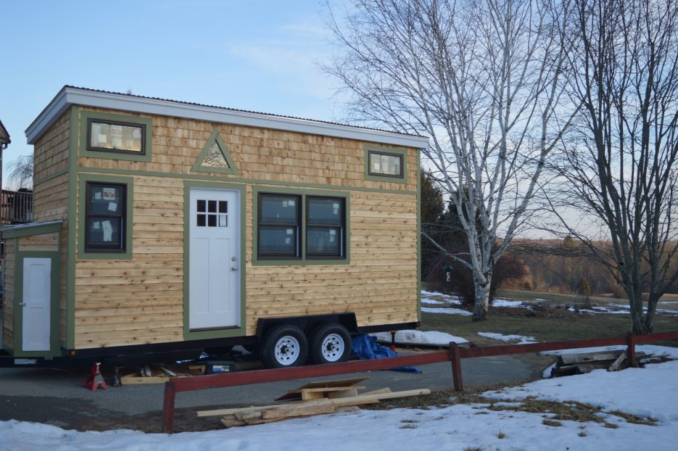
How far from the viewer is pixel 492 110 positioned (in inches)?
721

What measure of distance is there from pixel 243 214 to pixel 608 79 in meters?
9.35

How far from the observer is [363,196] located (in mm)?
11114

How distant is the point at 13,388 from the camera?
26.8ft

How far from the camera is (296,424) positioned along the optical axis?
649 cm

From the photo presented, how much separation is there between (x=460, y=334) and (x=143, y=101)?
379 inches

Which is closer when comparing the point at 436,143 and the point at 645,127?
the point at 645,127

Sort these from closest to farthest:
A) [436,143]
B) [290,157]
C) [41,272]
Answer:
[41,272], [290,157], [436,143]

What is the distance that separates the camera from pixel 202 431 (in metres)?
6.24

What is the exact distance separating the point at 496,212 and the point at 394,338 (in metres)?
7.77

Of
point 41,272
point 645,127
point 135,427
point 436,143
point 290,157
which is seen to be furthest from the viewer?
point 436,143

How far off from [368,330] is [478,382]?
2.27 meters

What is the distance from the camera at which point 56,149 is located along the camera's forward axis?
9038 mm

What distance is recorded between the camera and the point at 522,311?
20817 millimetres

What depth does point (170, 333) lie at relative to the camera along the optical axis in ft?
29.4

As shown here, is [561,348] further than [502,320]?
No

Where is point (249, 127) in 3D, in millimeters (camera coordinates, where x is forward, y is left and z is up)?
(9882, 1458, 1593)

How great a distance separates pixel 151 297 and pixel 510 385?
5421 millimetres

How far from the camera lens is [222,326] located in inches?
374

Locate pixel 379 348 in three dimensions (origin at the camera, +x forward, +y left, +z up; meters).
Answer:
(11.18, -0.75, -2.26)

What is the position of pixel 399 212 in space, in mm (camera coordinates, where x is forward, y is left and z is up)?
(11581, -1141, 254)

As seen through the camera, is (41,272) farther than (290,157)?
No

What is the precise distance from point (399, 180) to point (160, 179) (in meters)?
4.62
